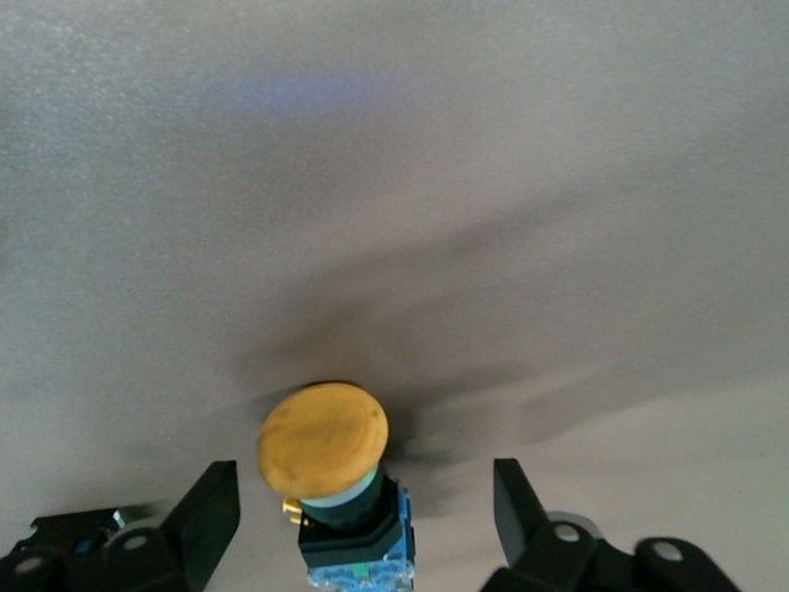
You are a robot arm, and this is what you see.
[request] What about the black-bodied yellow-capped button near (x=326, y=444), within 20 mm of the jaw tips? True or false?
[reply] False.
